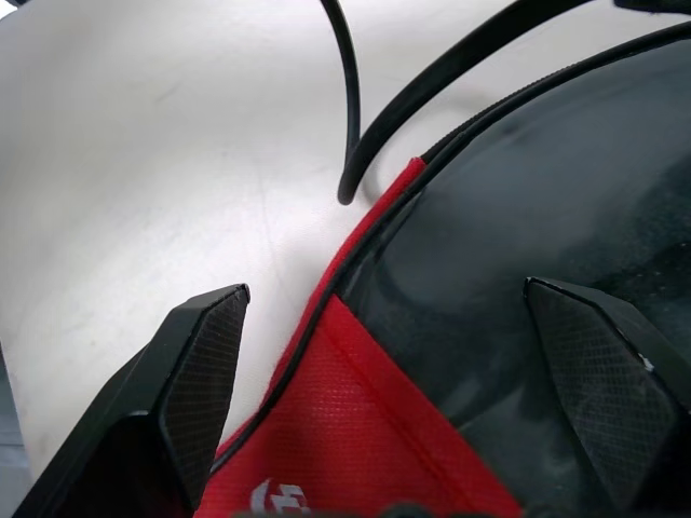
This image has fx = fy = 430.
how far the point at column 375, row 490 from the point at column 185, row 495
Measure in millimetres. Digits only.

44

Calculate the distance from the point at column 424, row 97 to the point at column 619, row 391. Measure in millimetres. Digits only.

68

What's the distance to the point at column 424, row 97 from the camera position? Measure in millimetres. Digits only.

93

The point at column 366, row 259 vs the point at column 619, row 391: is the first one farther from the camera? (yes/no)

Yes.

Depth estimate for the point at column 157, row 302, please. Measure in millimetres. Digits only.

153

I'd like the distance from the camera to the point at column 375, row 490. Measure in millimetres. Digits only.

93

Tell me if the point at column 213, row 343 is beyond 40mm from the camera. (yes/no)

Yes.

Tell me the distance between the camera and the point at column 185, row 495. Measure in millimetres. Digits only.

66

